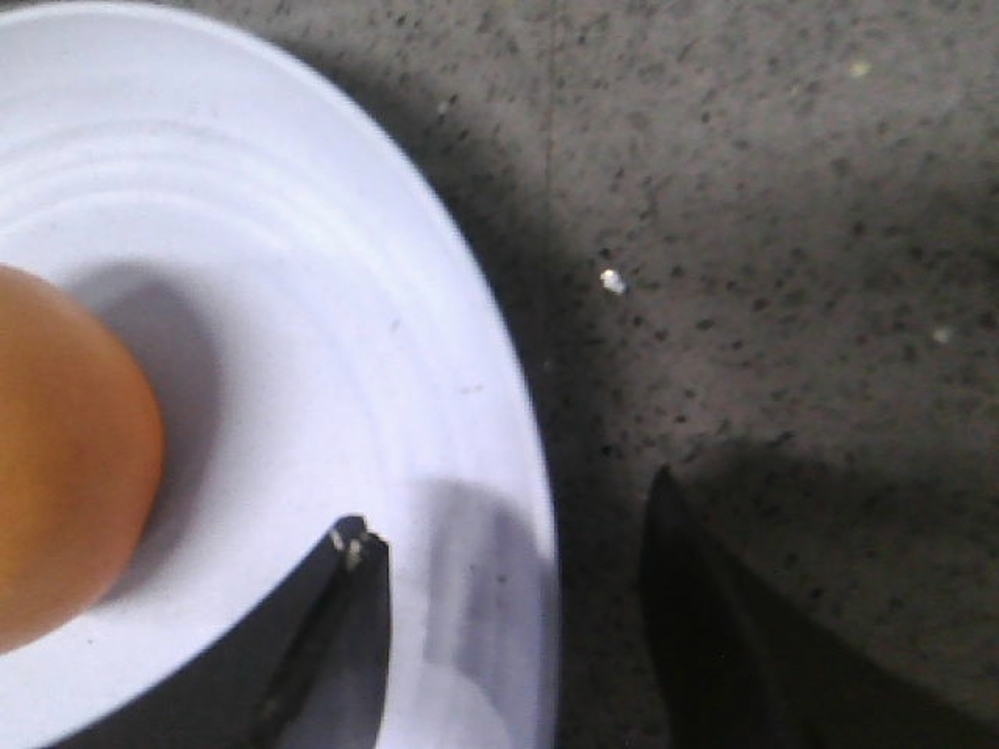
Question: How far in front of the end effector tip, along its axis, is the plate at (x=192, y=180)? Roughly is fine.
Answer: Around 69 mm.

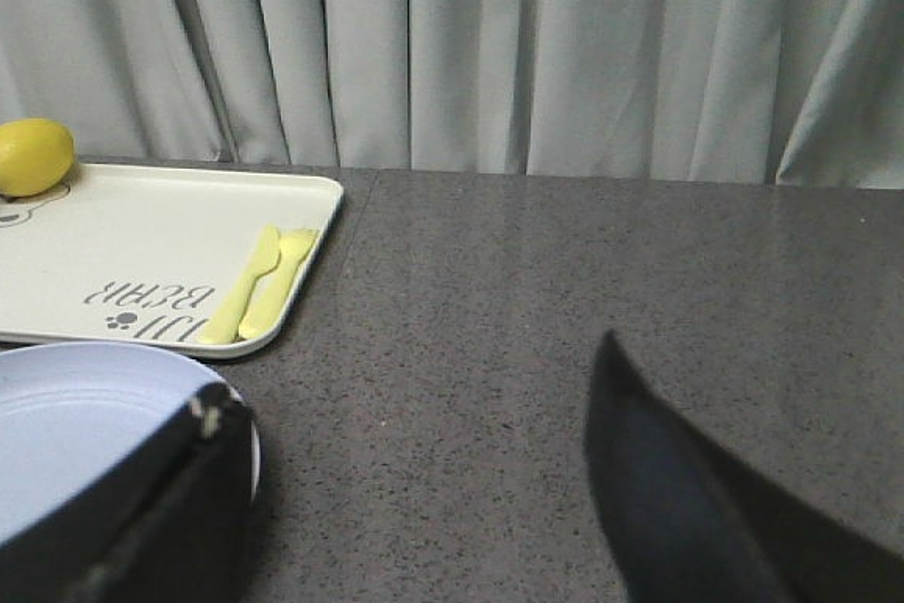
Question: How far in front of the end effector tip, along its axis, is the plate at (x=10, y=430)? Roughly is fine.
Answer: Around 246 mm.

